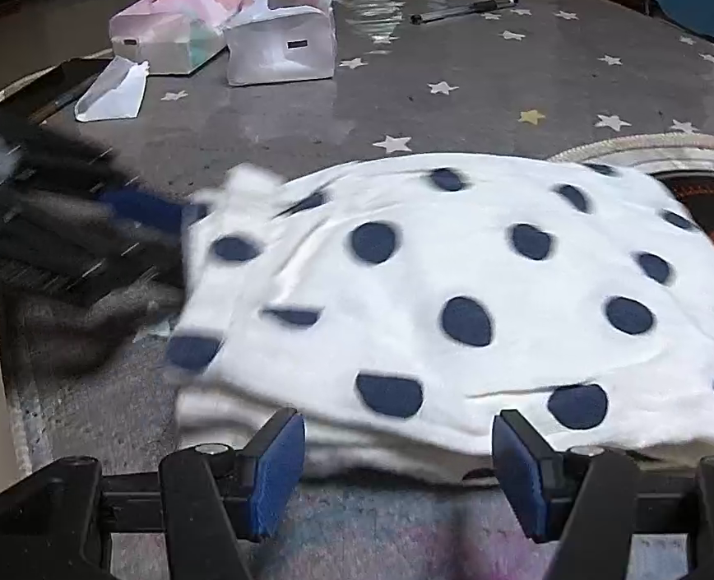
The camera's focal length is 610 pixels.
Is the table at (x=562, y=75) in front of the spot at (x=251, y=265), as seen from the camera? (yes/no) no
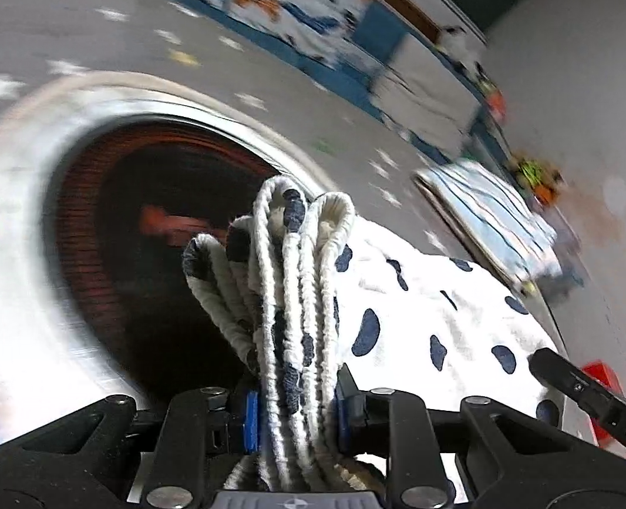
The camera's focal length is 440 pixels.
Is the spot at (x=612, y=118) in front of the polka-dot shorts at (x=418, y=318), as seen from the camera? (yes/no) no
